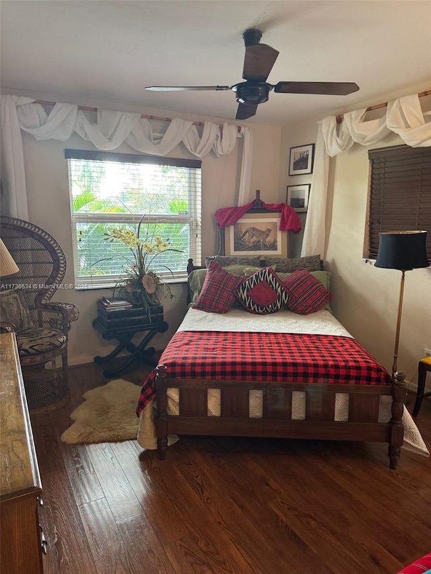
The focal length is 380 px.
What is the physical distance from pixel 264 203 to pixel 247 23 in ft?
7.45

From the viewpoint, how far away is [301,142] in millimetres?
4121

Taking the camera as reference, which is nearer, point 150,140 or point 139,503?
point 139,503

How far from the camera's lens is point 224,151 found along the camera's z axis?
13.2 feet

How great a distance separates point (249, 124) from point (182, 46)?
6.49ft

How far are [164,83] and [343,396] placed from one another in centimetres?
262

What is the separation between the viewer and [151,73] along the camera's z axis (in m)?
2.78

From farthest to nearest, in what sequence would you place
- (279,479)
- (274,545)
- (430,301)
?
(430,301)
(279,479)
(274,545)

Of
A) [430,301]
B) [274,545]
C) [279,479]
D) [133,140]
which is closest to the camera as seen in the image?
[274,545]

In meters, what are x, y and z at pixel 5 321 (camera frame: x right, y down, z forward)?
(-1.61, 0.26, 2.92)

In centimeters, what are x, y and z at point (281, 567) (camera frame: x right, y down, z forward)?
(28, 117, 160)

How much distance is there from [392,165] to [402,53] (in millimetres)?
976

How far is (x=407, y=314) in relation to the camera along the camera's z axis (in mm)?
3246

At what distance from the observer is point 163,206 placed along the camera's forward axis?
3.94 m

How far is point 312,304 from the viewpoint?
11.0 feet

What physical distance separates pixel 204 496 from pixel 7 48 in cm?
288

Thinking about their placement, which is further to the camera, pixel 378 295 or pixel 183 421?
pixel 378 295

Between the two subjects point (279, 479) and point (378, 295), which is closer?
point (279, 479)

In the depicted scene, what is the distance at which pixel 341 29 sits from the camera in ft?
7.02

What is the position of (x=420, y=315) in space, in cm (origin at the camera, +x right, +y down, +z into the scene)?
(169, 23, 314)

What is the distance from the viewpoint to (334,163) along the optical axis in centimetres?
378

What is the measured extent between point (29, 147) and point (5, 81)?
1.65 feet

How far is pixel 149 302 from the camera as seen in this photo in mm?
3604
